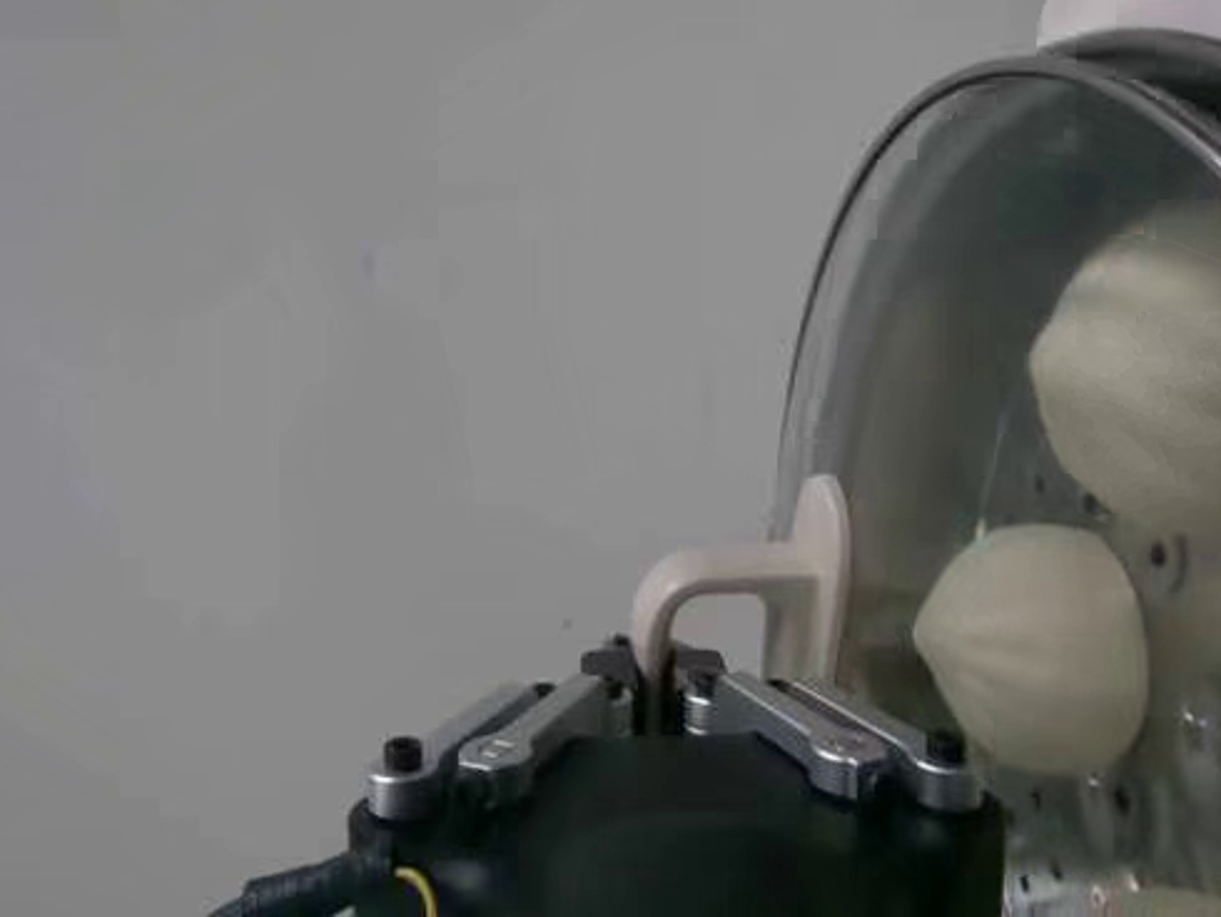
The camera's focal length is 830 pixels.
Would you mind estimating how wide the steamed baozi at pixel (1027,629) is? 6.4cm
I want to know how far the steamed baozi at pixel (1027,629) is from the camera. 23.5cm
